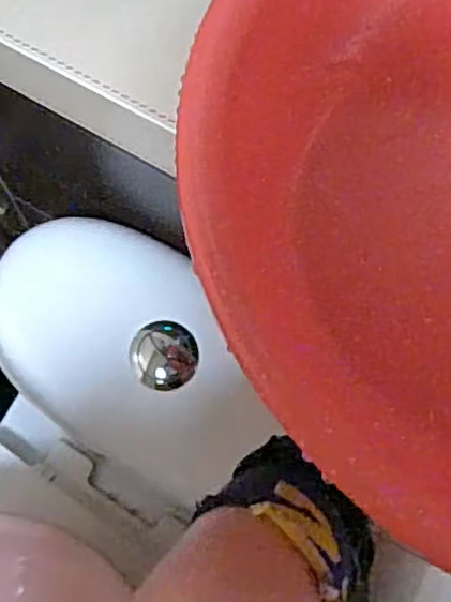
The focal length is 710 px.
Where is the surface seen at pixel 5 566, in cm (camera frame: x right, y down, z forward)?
(-23.9, 28.4, 80.3)

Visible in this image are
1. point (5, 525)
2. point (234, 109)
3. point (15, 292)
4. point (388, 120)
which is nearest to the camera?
point (234, 109)

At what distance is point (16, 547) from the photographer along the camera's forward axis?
31.82 inches

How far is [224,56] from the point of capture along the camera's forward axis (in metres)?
0.31

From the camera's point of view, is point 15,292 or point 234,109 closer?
point 234,109

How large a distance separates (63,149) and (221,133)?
0.46 meters

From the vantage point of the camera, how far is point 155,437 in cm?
64.8

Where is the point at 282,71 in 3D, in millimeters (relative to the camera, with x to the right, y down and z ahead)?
(27, -109, 328)

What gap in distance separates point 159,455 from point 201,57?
1.394 ft

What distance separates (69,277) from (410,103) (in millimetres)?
344

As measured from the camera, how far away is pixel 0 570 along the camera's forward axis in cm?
79.9

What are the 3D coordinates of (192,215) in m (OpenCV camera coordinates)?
(-0.013, -0.034, 0.284)

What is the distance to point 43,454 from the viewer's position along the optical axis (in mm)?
892

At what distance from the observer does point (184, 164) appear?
0.949 ft

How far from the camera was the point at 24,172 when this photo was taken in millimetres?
740

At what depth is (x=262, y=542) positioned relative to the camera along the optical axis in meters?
0.35

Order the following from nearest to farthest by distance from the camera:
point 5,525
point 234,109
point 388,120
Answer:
1. point 234,109
2. point 388,120
3. point 5,525

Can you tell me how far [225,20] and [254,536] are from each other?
236 millimetres

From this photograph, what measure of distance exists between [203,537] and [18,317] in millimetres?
337

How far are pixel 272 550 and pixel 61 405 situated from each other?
0.32 meters

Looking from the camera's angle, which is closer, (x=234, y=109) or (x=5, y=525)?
(x=234, y=109)

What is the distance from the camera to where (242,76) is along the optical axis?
0.31m
